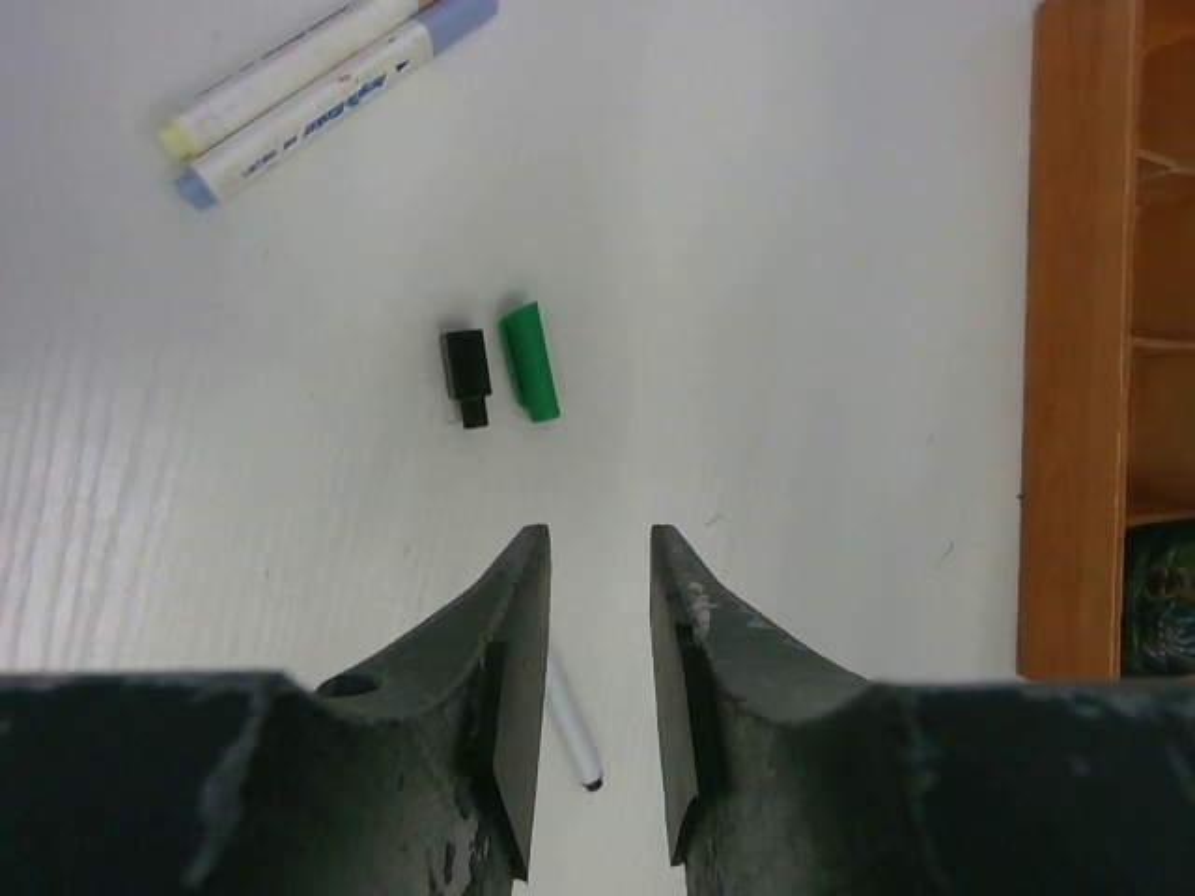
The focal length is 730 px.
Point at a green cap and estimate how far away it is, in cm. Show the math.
Pixel: (525, 344)
Opposite edges: (517, 309), (540, 421)
Span in the image = sqrt((540 - 517)^2 + (421 - 309)^2) = 114 px
Real span: about 4.0 cm
Distance from the camera = focal length * real span / span in the image = 730 * 4.0 / 114 = 25.6 cm
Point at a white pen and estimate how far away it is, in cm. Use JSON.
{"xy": [570, 727], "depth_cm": 27.1}
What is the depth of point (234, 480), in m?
0.23
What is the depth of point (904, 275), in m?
0.34
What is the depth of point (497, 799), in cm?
7.6
